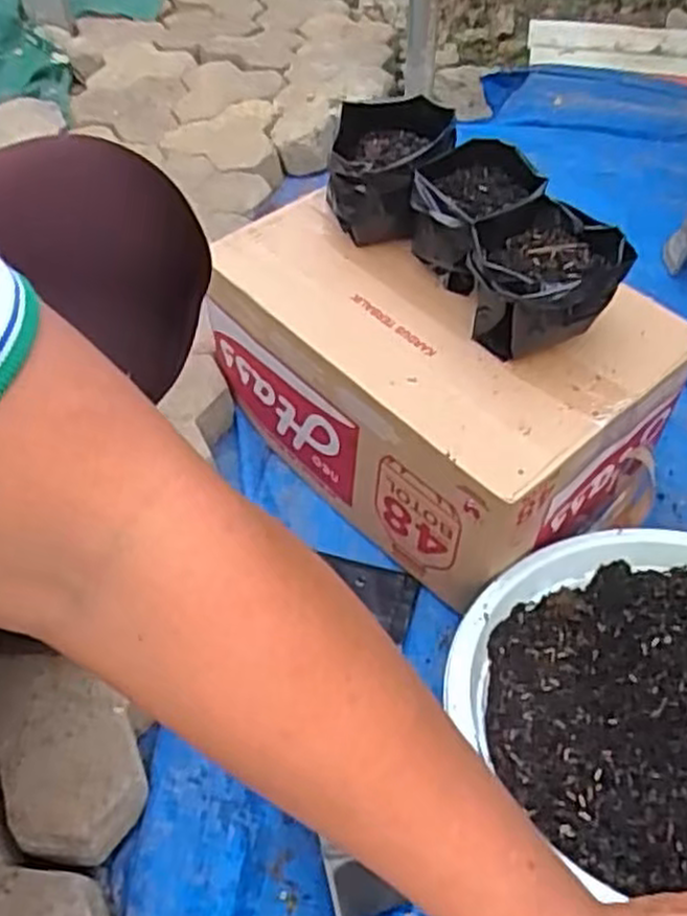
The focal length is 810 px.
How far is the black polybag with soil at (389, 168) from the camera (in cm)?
72.4
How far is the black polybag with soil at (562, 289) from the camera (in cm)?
63.0
